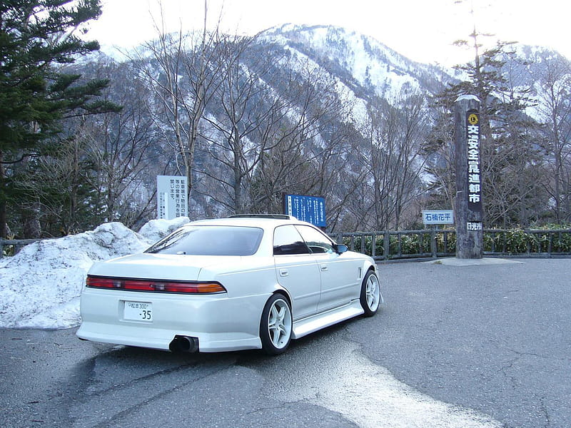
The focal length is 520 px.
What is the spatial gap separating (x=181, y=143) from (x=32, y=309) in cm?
1242

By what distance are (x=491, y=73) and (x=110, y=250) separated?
3412 cm

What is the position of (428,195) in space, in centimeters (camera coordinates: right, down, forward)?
(1037, -137, 3747)

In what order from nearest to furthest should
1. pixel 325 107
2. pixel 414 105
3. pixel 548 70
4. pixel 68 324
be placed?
1. pixel 68 324
2. pixel 325 107
3. pixel 414 105
4. pixel 548 70

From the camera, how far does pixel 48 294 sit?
748cm

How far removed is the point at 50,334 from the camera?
6.45 m

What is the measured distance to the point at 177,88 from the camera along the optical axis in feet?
61.8

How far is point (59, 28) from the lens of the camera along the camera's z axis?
72.2ft

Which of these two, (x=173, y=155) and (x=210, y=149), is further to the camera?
(x=173, y=155)

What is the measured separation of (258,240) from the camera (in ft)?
18.4

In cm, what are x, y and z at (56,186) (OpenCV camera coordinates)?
(-1047, -125, 2359)

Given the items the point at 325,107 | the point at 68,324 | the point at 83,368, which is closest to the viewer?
the point at 83,368

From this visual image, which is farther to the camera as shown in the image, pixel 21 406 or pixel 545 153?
pixel 545 153

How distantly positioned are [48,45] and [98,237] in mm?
16160

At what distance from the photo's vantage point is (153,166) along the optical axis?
1395 inches

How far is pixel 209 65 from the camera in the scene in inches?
767

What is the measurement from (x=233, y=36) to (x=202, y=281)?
15349mm

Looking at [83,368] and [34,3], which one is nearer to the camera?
[83,368]

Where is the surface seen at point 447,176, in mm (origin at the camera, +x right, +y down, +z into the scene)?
(9642, -2235, 30844)

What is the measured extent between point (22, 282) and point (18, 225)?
92.9 ft

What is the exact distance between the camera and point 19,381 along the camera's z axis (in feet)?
14.7

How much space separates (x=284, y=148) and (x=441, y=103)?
1294 cm

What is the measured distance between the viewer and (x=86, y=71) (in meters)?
33.2
